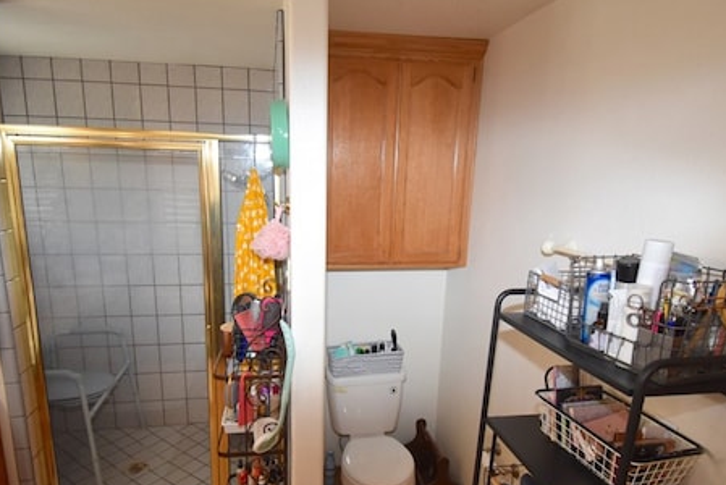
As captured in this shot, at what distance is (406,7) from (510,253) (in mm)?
1008

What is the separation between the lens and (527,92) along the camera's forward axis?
167 cm

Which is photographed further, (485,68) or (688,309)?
(485,68)

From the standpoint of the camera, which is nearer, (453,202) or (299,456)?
(299,456)

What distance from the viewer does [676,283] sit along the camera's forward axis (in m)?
0.83

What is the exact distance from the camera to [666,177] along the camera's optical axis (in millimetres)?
1096

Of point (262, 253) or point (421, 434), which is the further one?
point (421, 434)

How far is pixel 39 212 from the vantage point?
2.05 metres

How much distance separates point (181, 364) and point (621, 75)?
254cm

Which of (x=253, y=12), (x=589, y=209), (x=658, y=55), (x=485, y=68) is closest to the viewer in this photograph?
(x=658, y=55)

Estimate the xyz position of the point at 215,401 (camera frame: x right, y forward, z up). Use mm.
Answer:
(-735, 1981, -796)

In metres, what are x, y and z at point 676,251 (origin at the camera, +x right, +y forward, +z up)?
(0.77, 1.06, -0.03)

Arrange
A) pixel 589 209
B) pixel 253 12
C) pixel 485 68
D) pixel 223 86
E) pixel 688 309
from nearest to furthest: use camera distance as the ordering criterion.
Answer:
pixel 688 309, pixel 589 209, pixel 253 12, pixel 485 68, pixel 223 86

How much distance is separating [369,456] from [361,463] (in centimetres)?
6

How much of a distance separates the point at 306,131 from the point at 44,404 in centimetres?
174

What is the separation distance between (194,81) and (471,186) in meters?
1.58

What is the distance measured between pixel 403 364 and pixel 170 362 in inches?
56.4

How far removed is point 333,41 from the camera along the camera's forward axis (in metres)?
1.82

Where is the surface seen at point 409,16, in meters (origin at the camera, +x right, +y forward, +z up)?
(0.17, 1.68, 0.85)

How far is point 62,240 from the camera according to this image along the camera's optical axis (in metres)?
2.21

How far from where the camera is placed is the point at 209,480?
207 centimetres

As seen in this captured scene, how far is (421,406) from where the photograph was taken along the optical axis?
2.38 m

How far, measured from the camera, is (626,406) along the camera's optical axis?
113 centimetres
